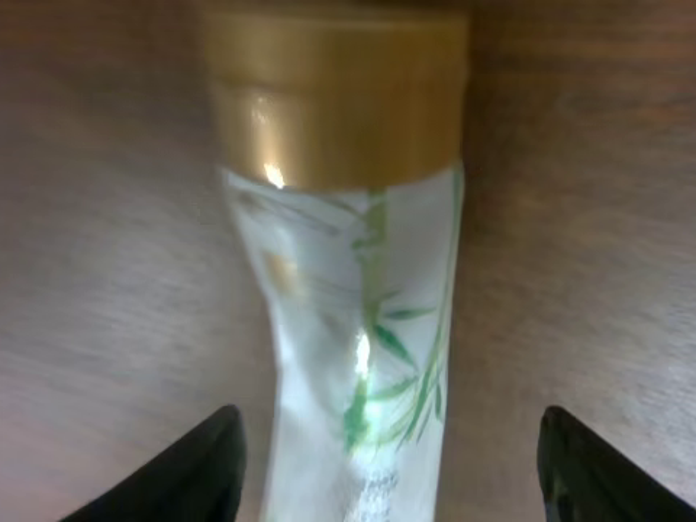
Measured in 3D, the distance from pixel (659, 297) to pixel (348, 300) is 3.1 inches.
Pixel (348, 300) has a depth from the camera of 4.5 inches.
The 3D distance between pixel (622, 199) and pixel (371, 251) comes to 2.4 inches.
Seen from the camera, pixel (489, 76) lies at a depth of 4.2 inches.
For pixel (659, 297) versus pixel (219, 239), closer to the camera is pixel (659, 297).
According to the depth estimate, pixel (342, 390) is 4.7 inches from the camera.
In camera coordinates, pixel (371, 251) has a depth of 4.3 inches.
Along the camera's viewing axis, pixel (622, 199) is 4.2 inches out.
